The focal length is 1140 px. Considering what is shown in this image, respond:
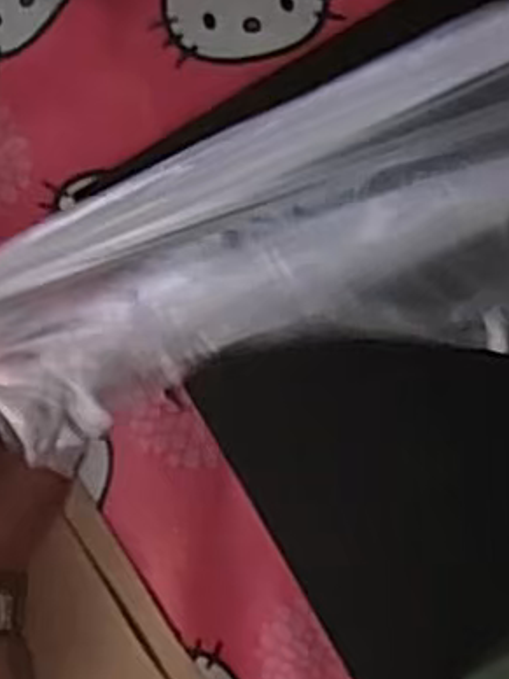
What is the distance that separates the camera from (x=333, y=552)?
72.8cm

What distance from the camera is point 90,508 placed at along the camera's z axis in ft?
1.967

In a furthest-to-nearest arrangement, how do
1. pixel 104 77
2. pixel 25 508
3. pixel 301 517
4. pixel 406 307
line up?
pixel 301 517, pixel 104 77, pixel 25 508, pixel 406 307

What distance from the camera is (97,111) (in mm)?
570

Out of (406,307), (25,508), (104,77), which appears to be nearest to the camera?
(406,307)

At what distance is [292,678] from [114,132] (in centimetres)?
29.1

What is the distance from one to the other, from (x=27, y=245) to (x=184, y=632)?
0.262 metres

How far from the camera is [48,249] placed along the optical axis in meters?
0.415

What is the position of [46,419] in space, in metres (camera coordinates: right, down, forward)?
(-0.072, 0.028, 0.404)

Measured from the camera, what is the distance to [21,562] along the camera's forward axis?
46.1 centimetres

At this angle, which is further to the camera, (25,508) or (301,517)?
(301,517)

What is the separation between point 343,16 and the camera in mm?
544

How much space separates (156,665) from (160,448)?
0.115 meters

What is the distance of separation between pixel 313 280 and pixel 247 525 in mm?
254

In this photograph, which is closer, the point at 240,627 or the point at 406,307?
the point at 406,307

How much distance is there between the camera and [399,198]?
1.201 ft

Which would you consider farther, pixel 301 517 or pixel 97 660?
pixel 301 517

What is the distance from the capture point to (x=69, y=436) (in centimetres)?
40.8

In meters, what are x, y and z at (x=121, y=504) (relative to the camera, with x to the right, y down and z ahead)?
(-0.068, 0.085, 0.596)

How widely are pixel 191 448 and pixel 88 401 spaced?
0.675 feet

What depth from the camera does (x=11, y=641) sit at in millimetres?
453

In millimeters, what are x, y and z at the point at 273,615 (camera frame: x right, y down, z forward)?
(10, 140, 587)

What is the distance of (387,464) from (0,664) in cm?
33.1
